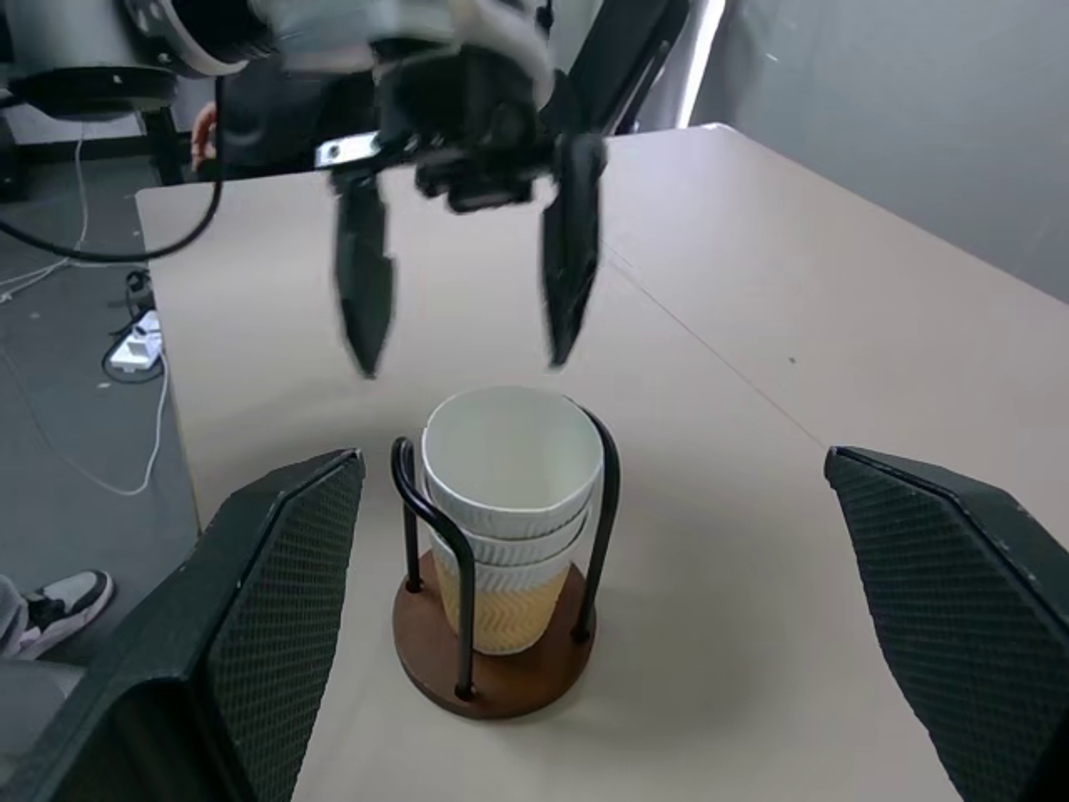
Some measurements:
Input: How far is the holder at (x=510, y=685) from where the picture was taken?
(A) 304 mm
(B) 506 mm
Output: A
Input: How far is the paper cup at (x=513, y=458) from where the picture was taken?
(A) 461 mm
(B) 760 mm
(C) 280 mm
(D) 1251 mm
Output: C
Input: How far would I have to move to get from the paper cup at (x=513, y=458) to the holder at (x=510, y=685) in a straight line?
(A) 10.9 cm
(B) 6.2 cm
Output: A
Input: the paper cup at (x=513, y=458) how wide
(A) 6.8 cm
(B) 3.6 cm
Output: A
